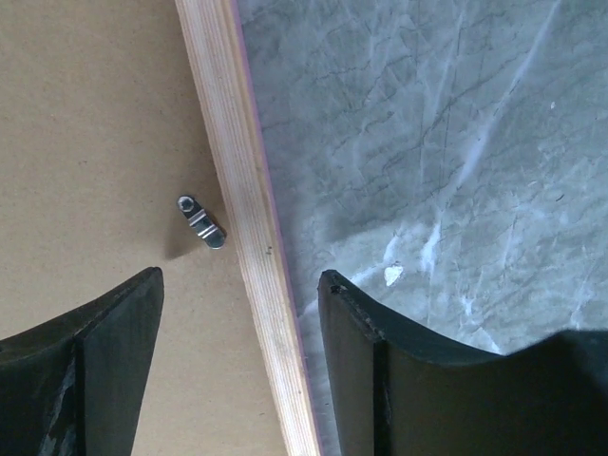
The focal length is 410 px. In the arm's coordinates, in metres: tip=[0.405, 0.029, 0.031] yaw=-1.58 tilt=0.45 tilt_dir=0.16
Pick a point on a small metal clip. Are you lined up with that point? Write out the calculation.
Small metal clip: pixel (200, 222)
Spot straight below the gripper: (244, 262)
Error right in the picture ~ -0.016 m
Error up in the picture ~ 0.014 m
Picture right, in the arm's axes = (cos(yaw), sin(yaw)) = (cos(-1.58), sin(-1.58)) = (-0.009, -1.000)
Picture up, in the arm's axes = (-sin(yaw), cos(yaw)) = (1.000, -0.009)
Move = error right * picture right + error up * picture up = -0.016 * (-0.009, -1.000) + 0.014 * (1.000, -0.009) = (0.014, 0.016) m
Goal = tip + move = (0.405, 0.029) + (0.014, 0.016) = (0.419, 0.045) m
Distance to move = sqrt(0.014**2 + 0.016**2) = 0.021 m
Lined up (within 0.02 m)? 0.021 >= 0.02, so no
